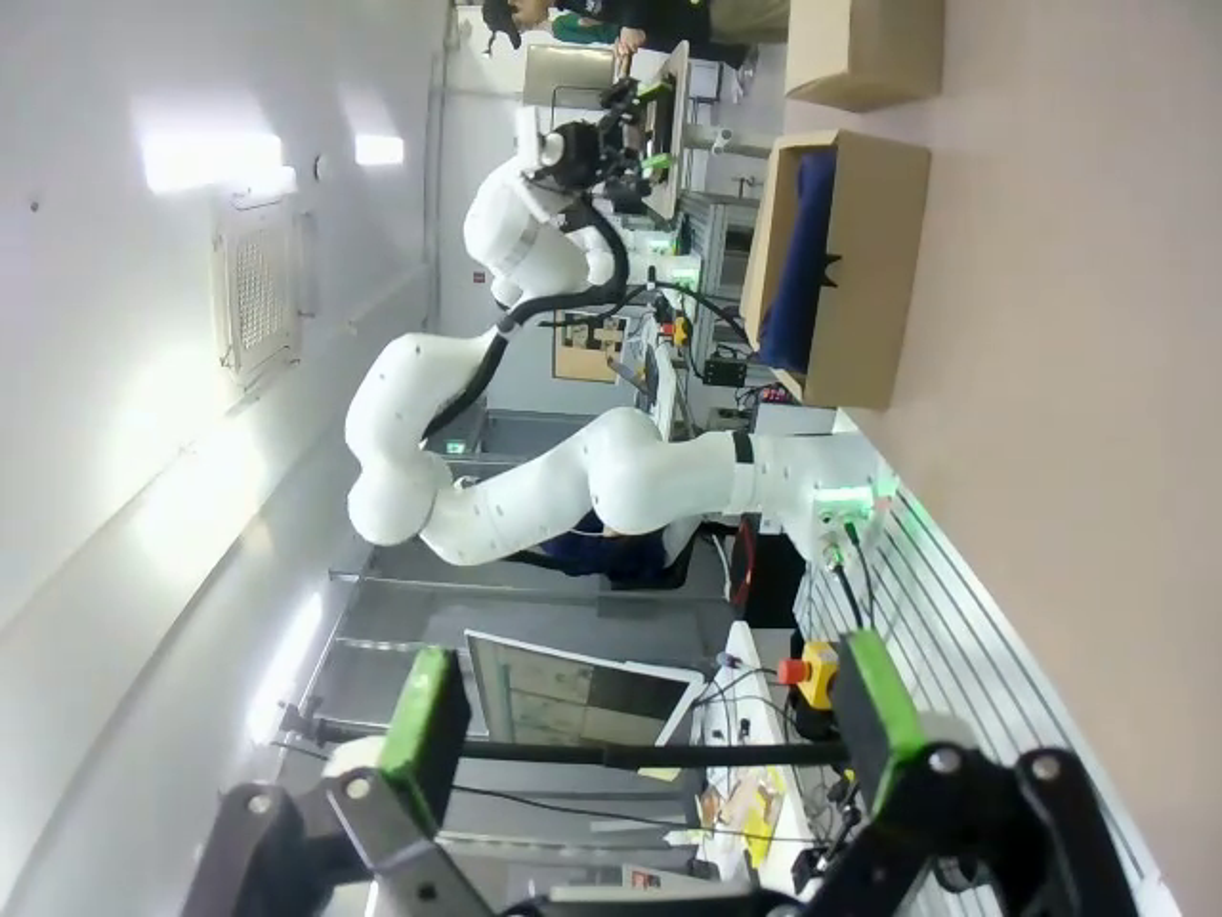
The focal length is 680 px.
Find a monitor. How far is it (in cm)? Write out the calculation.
Position in the image: (583, 698)
Endpoints: (478, 685), (663, 727)
Span in pixels = sqrt((663 - 478)^2 + (727 - 685)^2) = 190 px
Real span: about 31.1 cm
Depth = focal length * real span / span in pixels = 680 * 31.1 / 190 = 111.3 cm
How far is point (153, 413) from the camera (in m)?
2.027
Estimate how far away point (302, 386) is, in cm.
321.0
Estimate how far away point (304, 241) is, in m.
3.106
